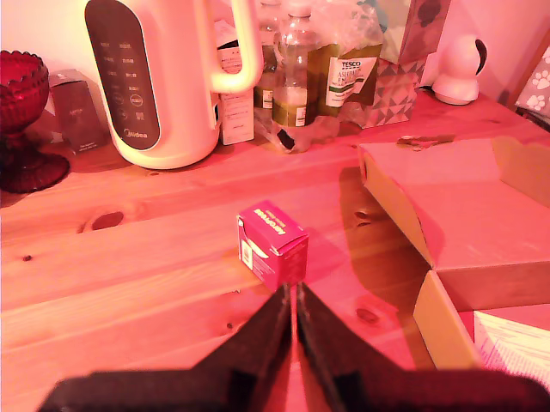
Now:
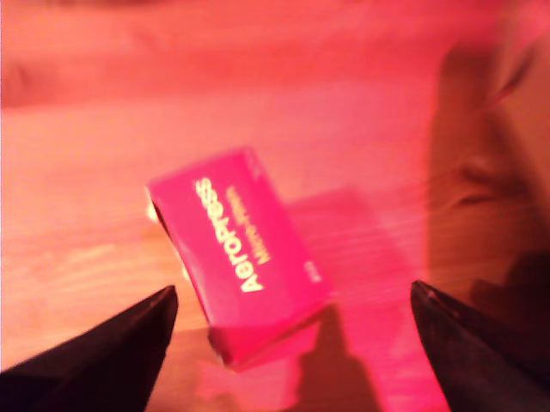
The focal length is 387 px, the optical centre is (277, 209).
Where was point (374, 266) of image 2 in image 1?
[326, 252]
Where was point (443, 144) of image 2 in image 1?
[346, 206]
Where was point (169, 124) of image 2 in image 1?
[220, 214]
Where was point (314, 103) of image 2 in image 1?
[285, 198]
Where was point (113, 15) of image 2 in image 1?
[179, 175]
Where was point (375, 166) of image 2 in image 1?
[318, 217]
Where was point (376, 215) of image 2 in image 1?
[323, 235]
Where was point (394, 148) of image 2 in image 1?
[325, 210]
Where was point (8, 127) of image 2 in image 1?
[143, 225]
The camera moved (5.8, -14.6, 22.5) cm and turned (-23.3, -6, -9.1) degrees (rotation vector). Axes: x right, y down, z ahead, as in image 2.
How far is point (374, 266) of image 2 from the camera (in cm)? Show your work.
In image 1: (326, 252)
Lens distortion: small
Without the rotation = (326, 252) rotated by (23.3, 6, 9.1) degrees = (376, 102)
Parallax in y = 102 − 266 = -164 px
Pixels from centre = 102 − 209 = -107 px
Depth = (focal length × move down − pixels from centre × move ahead) / parallax = (387 × (-14.6) − (-107) × 22.5) / (-164) = (-5650.2 − (-2407.5)) / (-164) = -3242.7 / (-164) = 19.8 cm
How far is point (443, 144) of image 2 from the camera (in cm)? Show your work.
In image 1: (346, 206)
Lens distortion: small
Without the rotation = (346, 206) rotated by (23.3, 6, 9.1) degrees = (410, 53)
Parallax in y = 53 − 144 = -91 px
Pixels from centre = 53 − 209 = -156 px
Depth = (focal length × move down − pixels from centre × move ahead) / parallax = (387 × (-14.6) − (-156) × 22.5) / (-91) = (-5650.2 − (-3510)) / (-91) = -2140.2 / (-91) = 23.5 cm
